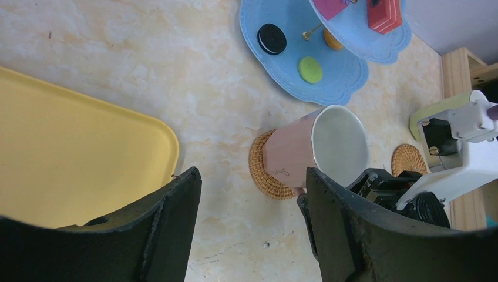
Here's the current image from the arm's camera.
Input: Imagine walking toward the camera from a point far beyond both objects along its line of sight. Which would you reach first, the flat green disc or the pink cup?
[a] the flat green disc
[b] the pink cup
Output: a
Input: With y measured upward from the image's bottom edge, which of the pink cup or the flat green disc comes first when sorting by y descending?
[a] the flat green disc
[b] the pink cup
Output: a
